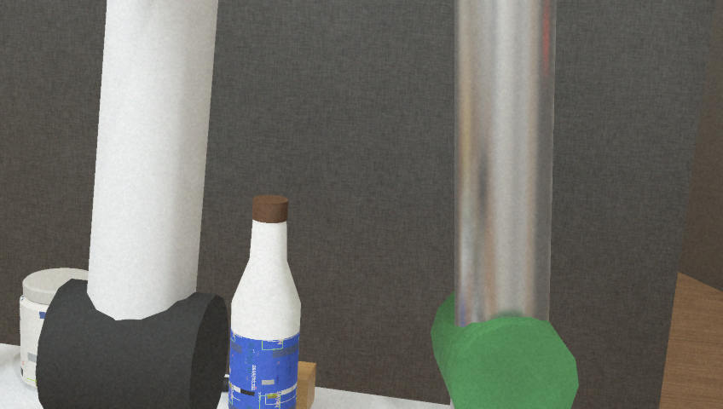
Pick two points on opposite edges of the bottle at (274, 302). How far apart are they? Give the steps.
True size ≈ 5.8 cm
Endpoints: (232, 301), (300, 303)
Size in the image = sqrt((300 - 232)^2 + (303 - 301)^2) = 68 px
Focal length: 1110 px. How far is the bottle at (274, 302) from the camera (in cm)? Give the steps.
Depth = focal length * true size / size in the image = 1110 * 5.8 / 68 = 94.7 cm
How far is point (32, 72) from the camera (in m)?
1.49
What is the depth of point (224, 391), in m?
1.10
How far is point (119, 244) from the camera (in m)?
0.66
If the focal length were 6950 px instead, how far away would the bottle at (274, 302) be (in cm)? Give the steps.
Depth = focal length * true size / size in the image = 6950 * 5.8 / 68 = 592.8 cm
